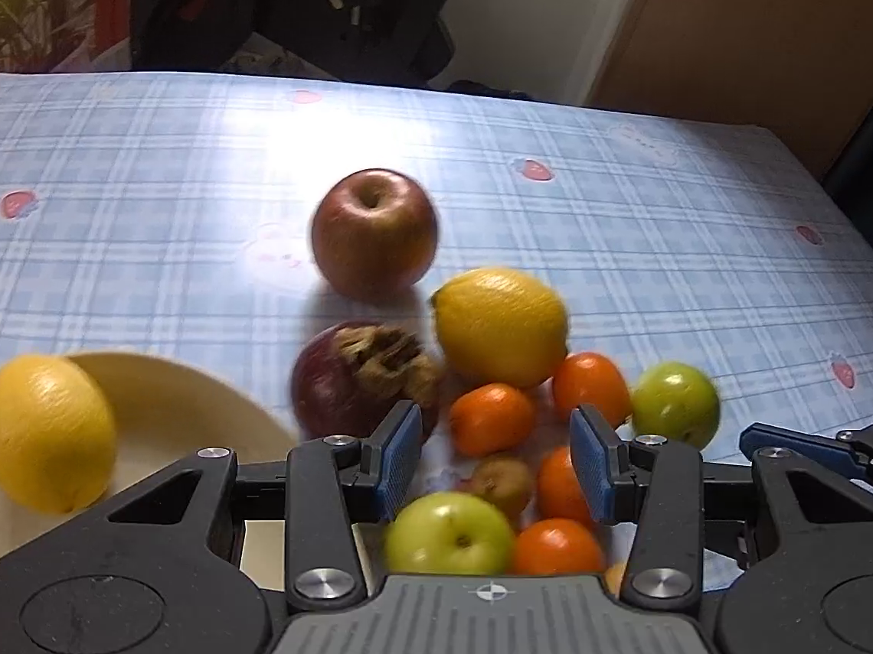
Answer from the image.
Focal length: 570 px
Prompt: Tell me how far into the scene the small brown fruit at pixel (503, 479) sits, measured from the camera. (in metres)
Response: about 0.217m

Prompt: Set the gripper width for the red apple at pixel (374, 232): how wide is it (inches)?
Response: about 2.3in

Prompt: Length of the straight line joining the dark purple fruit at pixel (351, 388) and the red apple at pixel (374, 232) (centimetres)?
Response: about 7.7cm

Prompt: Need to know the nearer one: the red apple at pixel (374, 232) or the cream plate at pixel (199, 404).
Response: the cream plate

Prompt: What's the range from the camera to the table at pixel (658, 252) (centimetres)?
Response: about 37.5cm

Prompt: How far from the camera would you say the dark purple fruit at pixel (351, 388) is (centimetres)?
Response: about 19.5cm

